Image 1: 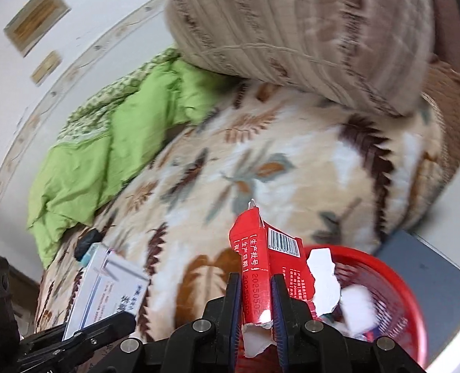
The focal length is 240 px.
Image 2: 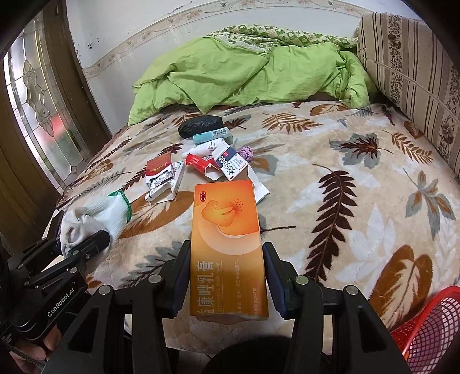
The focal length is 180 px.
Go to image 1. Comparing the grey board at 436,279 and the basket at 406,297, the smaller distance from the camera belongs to the basket.
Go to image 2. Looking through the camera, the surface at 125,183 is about 36 cm away.
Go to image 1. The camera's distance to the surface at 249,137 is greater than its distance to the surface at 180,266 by 16 cm.
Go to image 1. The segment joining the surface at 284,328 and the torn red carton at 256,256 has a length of 5 cm.
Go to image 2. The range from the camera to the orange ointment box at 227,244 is 11 cm.
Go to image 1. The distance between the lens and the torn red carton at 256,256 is 12 cm.
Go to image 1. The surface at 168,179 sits 57 cm from the camera.
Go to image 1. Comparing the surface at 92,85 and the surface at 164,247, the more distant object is the surface at 92,85.
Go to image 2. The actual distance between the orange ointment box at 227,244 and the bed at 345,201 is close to 18 cm.
